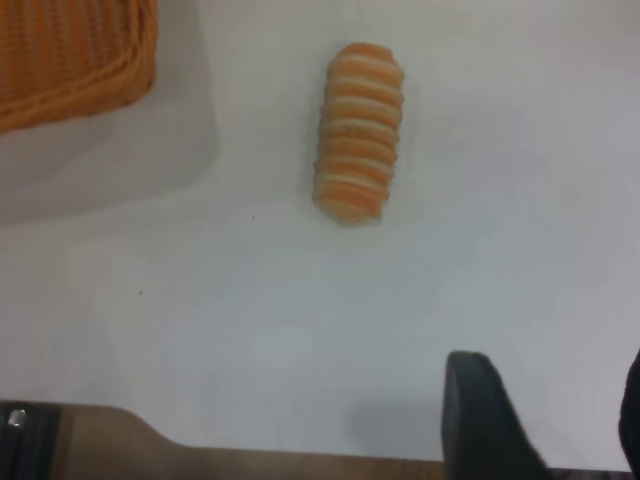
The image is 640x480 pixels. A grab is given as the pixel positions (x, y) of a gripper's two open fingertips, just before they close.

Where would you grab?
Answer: [[305, 131], [409, 143]]

